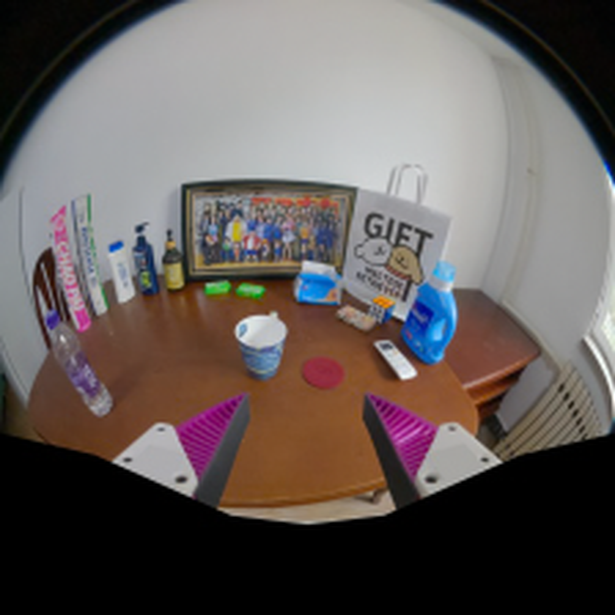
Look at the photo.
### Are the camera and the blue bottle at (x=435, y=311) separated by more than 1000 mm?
No.

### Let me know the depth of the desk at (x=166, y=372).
It's about 436 mm away.

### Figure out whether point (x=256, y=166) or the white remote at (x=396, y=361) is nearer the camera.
The white remote at (x=396, y=361) is closer.

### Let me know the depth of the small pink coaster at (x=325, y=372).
I'd say 496 mm.

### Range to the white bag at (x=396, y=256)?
Depth: 636 mm.

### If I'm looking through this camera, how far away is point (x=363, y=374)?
501 mm from the camera.

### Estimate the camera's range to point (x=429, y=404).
It's 432 mm away.

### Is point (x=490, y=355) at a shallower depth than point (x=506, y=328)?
Yes.

